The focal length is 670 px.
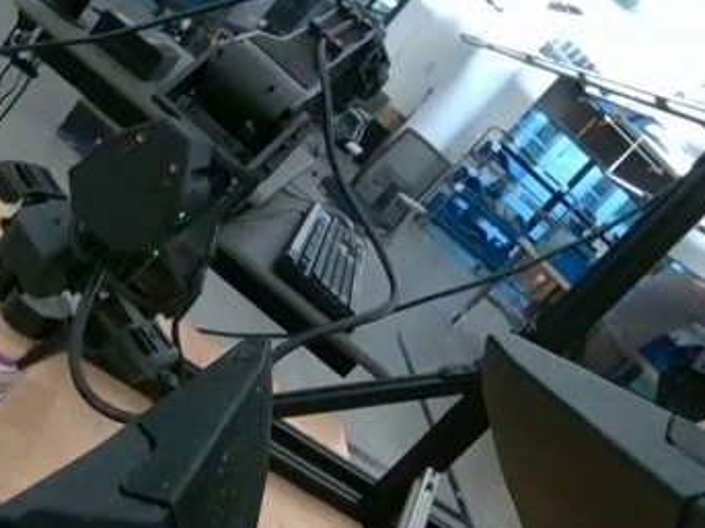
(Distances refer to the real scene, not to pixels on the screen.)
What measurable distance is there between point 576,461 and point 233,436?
4.0 cm

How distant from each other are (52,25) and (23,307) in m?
0.638

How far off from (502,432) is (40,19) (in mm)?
1016

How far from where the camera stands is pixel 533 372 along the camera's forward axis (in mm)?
90

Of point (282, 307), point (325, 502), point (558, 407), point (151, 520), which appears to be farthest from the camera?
point (282, 307)

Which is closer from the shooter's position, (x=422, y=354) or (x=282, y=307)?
(x=282, y=307)

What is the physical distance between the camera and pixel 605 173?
488.2 centimetres

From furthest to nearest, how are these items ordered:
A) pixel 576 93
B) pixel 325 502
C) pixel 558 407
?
pixel 576 93, pixel 325 502, pixel 558 407

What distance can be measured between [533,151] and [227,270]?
432.4cm

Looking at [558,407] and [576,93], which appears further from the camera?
[576,93]

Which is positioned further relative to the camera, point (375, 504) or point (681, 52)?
point (681, 52)

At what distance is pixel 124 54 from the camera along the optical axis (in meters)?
0.979

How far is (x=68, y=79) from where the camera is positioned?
0.934 meters

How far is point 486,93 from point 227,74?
4.862 metres

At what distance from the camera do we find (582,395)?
8.3 cm

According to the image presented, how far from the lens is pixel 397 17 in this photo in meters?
4.962

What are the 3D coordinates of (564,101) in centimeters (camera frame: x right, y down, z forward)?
(152.4, -118.1, 487.9)

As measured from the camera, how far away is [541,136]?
4.899 m

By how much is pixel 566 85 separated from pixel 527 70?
303 mm

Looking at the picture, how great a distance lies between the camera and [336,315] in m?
0.990

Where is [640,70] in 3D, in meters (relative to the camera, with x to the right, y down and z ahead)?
(2.013, -1.362, 4.745)

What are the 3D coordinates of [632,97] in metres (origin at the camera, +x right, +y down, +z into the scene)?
(1.900, -1.141, 4.618)

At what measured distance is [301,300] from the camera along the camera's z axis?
3.190 feet
